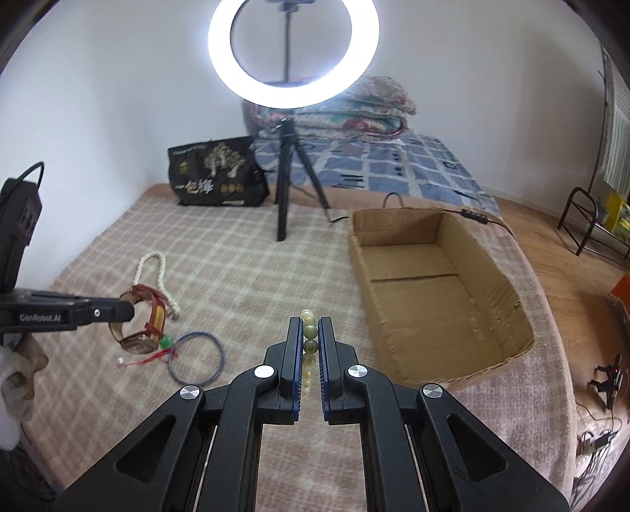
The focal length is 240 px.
The spot at pixel (503, 155) sits deeper in the scene than the spot at pixel (215, 294), by 81.6 centimeters.
The range from the camera to the spot at pixel (142, 169) is 55.2 centimeters.
A string stretched from the spot at pixel (302, 218) to the spot at pixel (267, 421) would measure 40.2 centimeters.
Comparing the spot at pixel (267, 421) with the spot at pixel (247, 132), the object at greater depth is the spot at pixel (247, 132).
The distance between the camera and the spot at pixel (302, 218) comes out to 44.4 centimeters.
The z-distance from the camera to the spot at pixel (189, 193) is 49.5 centimeters.
